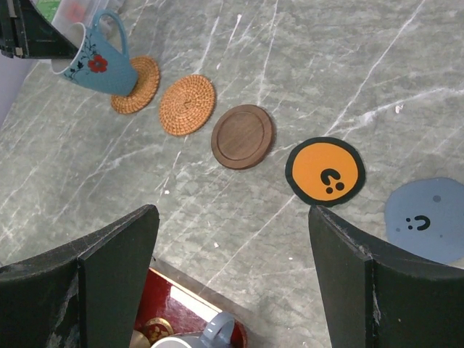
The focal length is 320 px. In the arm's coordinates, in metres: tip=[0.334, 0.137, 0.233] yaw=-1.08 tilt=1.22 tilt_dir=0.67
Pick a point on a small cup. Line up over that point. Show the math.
Small cup: pixel (99, 69)
Going straight down, the gripper lands at: (327, 246)
Gap right in the picture ≈ -0.285 m
Gap up in the picture ≈ 0.250 m
Picture right, in the arm's axes = (cos(yaw), sin(yaw)) = (cos(-1.08), sin(-1.08)) = (0.471, -0.882)
Picture up, in the arm's axes = (-sin(yaw), cos(yaw)) = (0.882, 0.471)
Move = gap right * picture right + gap up * picture up = -0.285 * (0.471, -0.882) + 0.250 * (0.882, 0.471) = (0.086, 0.369) m
Goal = tip + move = (0.334, 0.137) + (0.086, 0.369) = (0.420, 0.506) m
Length of the move = sqrt(0.086^2 + 0.369^2) = 0.379 m
Already lined up (within 0.02 m)? 0.379 >= 0.02, so no
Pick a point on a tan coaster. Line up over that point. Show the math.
Tan coaster: pixel (188, 98)
Going straight down, the gripper lands at: (327, 246)
Gap right in the picture ≈ -0.186 m
Gap up in the picture ≈ 0.221 m
Picture right, in the arm's axes = (cos(yaw), sin(yaw)) = (cos(-1.08), sin(-1.08)) = (0.471, -0.882)
Picture up, in the arm's axes = (-sin(yaw), cos(yaw)) = (0.882, 0.471)
Move = gap right * picture right + gap up * picture up = -0.186 * (0.471, -0.882) + 0.221 * (0.882, 0.471) = (0.107, 0.268) m
Goal = tip + move = (0.334, 0.137) + (0.107, 0.268) = (0.441, 0.405) m
Length of the move = sqrt(0.107^2 + 0.268^2) = 0.289 m
Already lined up (within 0.02 m)? 0.289 >= 0.02, so no
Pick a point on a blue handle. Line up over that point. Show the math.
Blue handle: pixel (125, 52)
Going straight down, the gripper lands at: (327, 246)
Gap right in the picture ≈ -0.284 m
Gap up in the picture ≈ 0.306 m
Picture right, in the arm's axes = (cos(yaw), sin(yaw)) = (cos(-1.08), sin(-1.08)) = (0.471, -0.882)
Picture up, in the arm's axes = (-sin(yaw), cos(yaw)) = (0.882, 0.471)
Move = gap right * picture right + gap up * picture up = -0.284 * (0.471, -0.882) + 0.306 * (0.882, 0.471) = (0.136, 0.395) m
Goal = tip + move = (0.334, 0.137) + (0.136, 0.395) = (0.470, 0.532) m
Length of the move = sqrt(0.136^2 + 0.395^2) = 0.418 m
Already lined up (within 0.02 m)? 0.418 >= 0.02, so no
